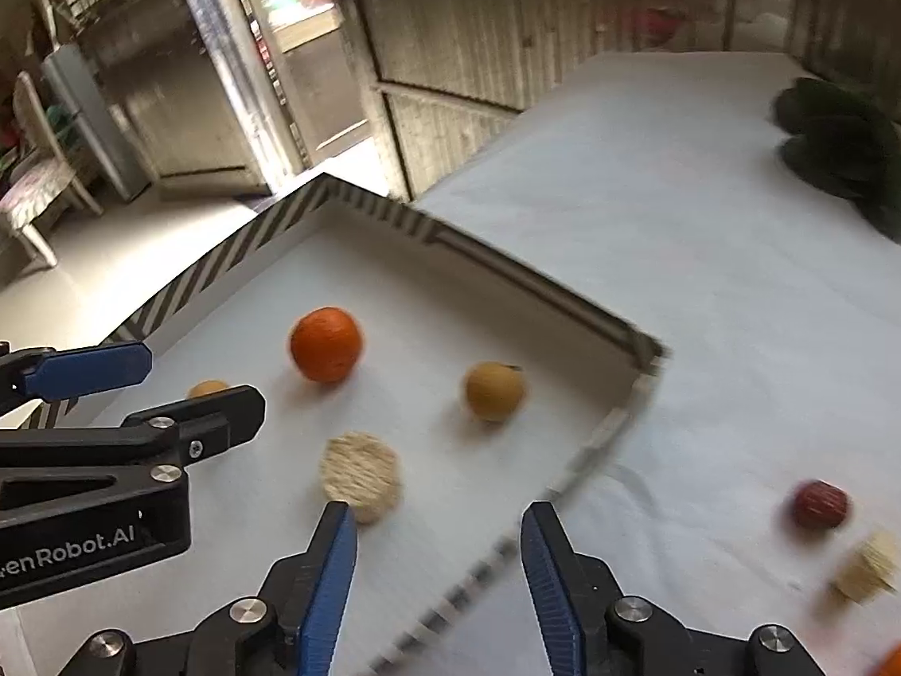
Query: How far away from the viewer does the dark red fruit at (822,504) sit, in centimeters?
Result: The dark red fruit at (822,504) sits about 14 cm away.
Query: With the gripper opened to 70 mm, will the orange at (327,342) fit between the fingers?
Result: yes
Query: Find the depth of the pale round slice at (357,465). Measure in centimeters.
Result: Close to 18 cm.
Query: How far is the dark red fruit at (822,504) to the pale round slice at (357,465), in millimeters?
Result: Somewhere around 182 mm.
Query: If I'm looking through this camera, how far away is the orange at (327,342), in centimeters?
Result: About 20 cm from the camera.
